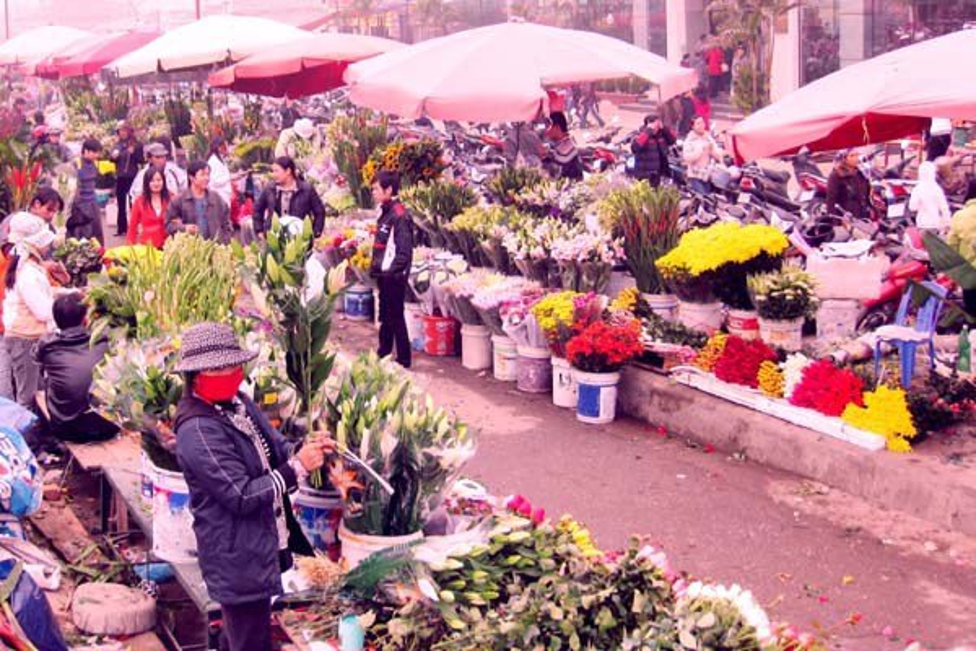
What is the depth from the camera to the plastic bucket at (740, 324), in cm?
983.6
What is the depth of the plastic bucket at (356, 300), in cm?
1318.0
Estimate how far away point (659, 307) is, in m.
10.633
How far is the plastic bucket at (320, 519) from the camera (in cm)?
562.9
